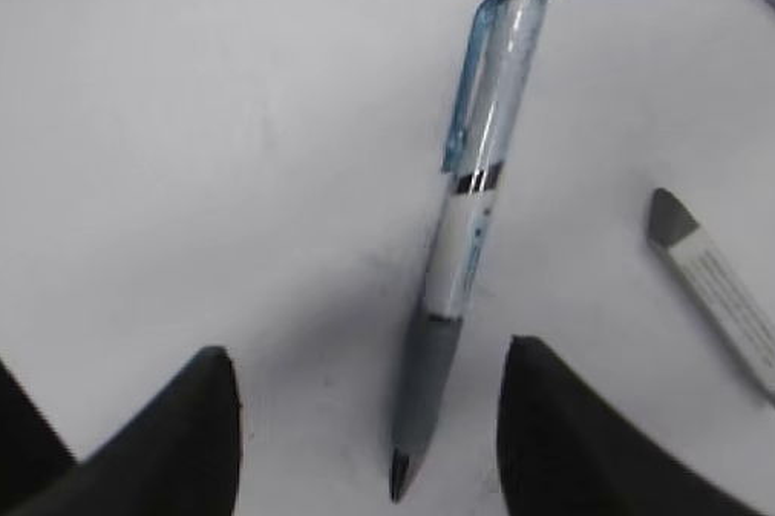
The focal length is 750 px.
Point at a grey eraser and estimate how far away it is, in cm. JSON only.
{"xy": [728, 306], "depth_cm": 18.1}
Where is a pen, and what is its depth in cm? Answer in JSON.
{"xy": [470, 204], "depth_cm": 17.2}
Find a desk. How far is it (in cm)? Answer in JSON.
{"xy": [161, 135], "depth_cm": 17.9}
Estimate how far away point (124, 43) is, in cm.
17.4
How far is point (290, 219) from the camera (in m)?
0.183
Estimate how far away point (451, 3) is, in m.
0.169
